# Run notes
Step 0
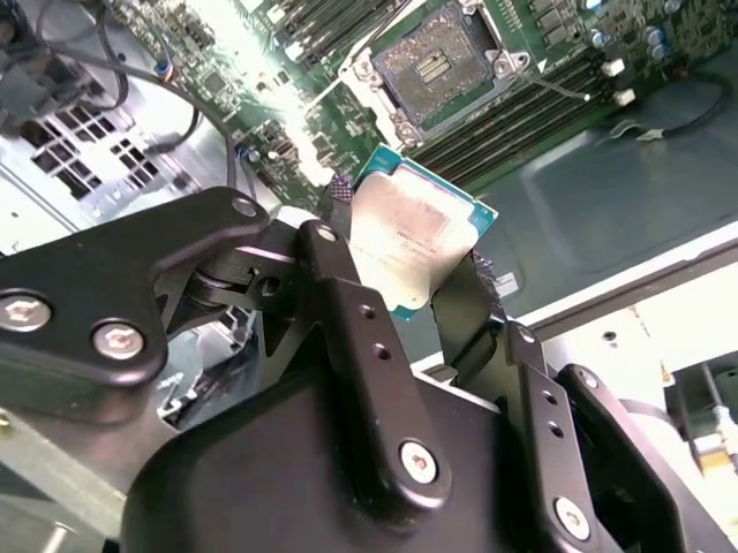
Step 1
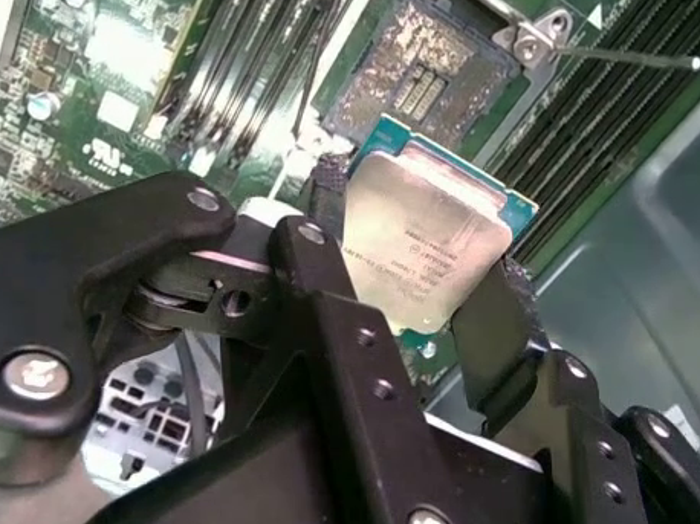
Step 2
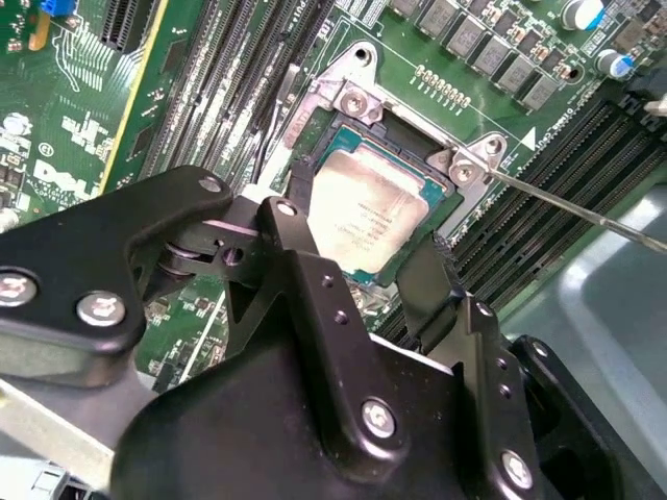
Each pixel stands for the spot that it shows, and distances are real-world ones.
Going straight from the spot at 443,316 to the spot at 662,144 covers 10 centimetres.
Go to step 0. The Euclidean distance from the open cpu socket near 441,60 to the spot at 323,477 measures 28 centimetres.
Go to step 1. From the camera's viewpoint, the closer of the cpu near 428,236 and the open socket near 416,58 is the cpu.
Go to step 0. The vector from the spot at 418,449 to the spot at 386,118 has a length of 26 centimetres.
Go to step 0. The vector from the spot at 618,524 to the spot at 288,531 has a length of 7 centimetres.
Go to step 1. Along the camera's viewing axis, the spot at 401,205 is 14 centimetres out.
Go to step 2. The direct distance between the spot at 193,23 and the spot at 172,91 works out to 2 centimetres.
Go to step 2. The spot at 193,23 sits 12 centimetres from the camera.
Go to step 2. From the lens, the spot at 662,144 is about 14 centimetres away.
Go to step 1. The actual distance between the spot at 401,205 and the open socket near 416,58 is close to 10 centimetres.
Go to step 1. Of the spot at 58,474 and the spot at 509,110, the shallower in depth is the spot at 58,474.
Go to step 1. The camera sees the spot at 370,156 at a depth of 14 centimetres.
